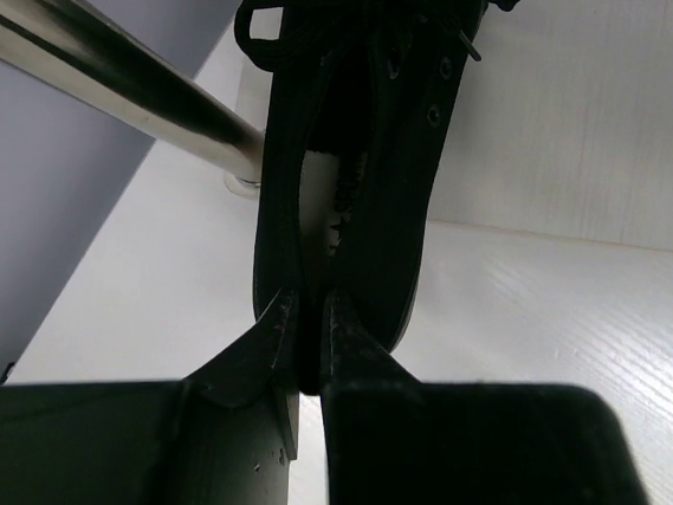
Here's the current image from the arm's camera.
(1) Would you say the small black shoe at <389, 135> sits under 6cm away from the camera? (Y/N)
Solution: N
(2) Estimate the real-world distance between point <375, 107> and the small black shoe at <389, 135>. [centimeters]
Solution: 1.3
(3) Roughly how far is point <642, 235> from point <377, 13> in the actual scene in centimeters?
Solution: 14.3
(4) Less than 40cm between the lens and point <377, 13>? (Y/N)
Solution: Y
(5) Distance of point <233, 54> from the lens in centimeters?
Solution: 32.5
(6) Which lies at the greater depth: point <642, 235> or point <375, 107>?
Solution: point <642, 235>
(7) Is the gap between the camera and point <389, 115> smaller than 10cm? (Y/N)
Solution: N
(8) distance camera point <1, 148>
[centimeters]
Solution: 28.0
